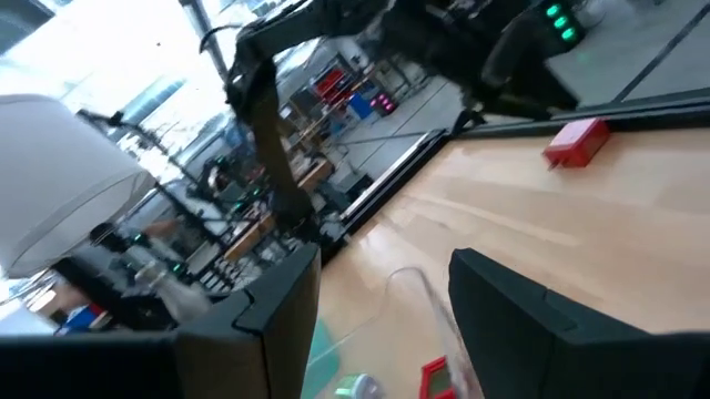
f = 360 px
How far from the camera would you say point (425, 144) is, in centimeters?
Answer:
83.6cm
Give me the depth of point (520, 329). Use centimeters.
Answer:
6.8cm
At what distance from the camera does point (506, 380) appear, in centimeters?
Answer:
7.4cm
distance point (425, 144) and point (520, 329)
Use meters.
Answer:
0.794m
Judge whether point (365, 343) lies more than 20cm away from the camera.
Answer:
yes
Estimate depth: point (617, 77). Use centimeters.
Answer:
218.4cm
